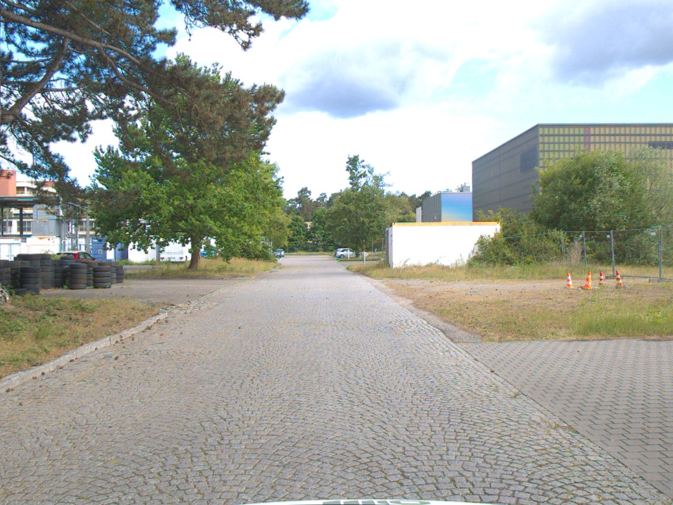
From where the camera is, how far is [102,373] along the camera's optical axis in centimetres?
881

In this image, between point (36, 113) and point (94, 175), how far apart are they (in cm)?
1849

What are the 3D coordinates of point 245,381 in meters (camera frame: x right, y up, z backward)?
(-1.05, -1.43, -7.90)

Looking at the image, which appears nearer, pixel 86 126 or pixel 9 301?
pixel 9 301

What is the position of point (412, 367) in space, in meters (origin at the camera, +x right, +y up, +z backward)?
(0.99, -1.41, -8.77)

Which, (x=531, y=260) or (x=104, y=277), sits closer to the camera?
(x=104, y=277)

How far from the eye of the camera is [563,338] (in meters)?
11.2

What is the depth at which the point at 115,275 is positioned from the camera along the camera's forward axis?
3200 cm

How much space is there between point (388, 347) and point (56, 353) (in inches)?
192

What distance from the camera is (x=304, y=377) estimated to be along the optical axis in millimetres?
8099

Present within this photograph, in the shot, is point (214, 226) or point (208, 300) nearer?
point (208, 300)

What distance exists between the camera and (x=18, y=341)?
33.6ft

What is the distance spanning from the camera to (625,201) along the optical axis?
38.7 metres

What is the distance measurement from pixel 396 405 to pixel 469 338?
17.0ft

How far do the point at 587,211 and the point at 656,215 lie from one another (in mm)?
4058

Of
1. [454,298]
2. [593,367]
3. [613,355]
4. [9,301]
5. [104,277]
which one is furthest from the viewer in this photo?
[104,277]

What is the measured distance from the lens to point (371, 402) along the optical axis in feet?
22.2

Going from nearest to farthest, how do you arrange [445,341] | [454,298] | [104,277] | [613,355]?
1. [613,355]
2. [445,341]
3. [454,298]
4. [104,277]

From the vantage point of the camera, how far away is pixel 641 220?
3621 cm

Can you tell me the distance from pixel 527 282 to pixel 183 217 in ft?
71.9

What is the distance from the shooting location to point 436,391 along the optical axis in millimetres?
7283

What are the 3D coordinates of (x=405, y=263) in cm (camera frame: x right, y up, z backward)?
(390, -61, -3822)

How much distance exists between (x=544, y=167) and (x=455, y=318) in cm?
4088
